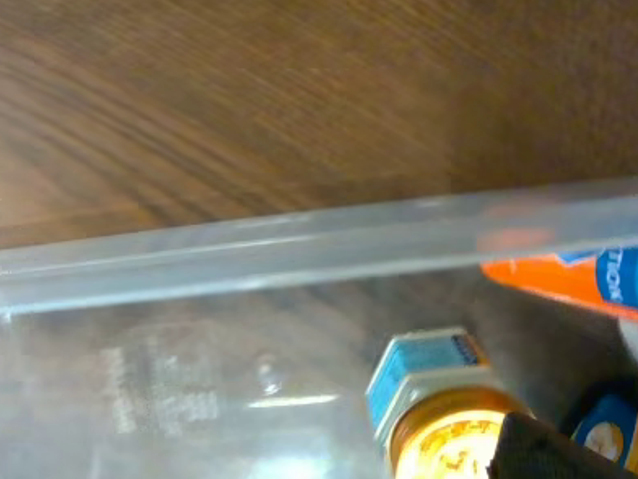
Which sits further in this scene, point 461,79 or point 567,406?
point 567,406

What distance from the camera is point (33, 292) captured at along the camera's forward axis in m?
0.19

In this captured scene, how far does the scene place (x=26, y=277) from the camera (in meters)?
0.18

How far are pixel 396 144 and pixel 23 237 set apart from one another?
0.448 ft

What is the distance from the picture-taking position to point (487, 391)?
0.14 metres

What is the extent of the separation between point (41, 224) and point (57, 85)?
49 millimetres

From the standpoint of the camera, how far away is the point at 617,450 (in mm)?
164

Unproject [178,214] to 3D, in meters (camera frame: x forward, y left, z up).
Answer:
(0.182, 0.050, 0.009)

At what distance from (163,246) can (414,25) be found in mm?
110

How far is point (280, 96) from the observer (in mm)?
176

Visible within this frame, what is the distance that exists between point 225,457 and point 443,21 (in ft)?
0.56

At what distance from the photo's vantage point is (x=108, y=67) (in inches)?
6.75

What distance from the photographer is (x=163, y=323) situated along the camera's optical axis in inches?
7.46

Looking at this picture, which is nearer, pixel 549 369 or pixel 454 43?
pixel 454 43

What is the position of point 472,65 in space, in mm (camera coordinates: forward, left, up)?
(177, -48, 55)

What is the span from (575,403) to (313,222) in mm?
114

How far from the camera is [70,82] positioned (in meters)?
0.17

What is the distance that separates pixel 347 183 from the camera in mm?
182

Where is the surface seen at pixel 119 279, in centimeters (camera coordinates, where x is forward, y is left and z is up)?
(18.5, 7.3, -1.5)
